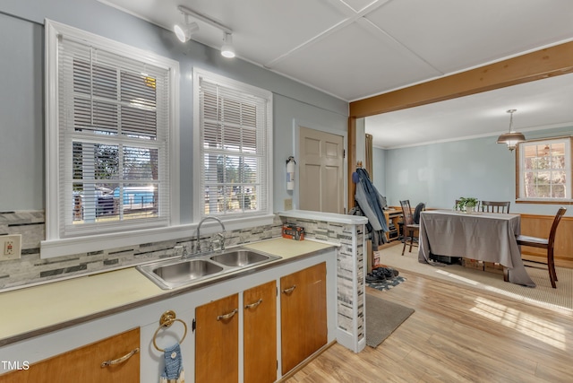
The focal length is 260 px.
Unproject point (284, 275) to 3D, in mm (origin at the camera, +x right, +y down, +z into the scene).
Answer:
(-16, 595, 1814)

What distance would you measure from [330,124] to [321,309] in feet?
7.04

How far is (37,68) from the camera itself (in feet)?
4.65

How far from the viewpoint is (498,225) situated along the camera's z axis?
370 cm

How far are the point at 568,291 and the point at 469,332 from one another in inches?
83.4

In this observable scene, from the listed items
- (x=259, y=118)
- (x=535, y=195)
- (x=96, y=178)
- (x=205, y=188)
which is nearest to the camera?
(x=96, y=178)

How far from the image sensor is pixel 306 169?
2.91 meters

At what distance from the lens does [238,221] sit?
2.26 m

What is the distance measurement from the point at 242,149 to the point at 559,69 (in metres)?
2.69

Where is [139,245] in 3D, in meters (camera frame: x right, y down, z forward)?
(-1.00, 0.36, 1.74)

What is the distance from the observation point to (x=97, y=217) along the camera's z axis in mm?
1628

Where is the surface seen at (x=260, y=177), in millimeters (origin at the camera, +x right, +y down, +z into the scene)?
(-259, -141, 2520)

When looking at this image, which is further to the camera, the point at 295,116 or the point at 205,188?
the point at 295,116

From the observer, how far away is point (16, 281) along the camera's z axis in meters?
1.34

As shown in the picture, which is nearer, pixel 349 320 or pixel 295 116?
pixel 349 320

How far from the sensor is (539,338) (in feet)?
7.59

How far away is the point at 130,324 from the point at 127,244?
0.68 metres

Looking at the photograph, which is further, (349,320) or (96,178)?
(349,320)

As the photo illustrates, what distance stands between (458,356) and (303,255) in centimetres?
155

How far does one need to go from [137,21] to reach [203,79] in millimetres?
537

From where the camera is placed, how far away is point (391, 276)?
379 centimetres

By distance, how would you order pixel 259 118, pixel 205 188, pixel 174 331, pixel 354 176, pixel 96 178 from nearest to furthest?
1. pixel 174 331
2. pixel 96 178
3. pixel 205 188
4. pixel 259 118
5. pixel 354 176

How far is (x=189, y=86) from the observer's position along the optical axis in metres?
1.99
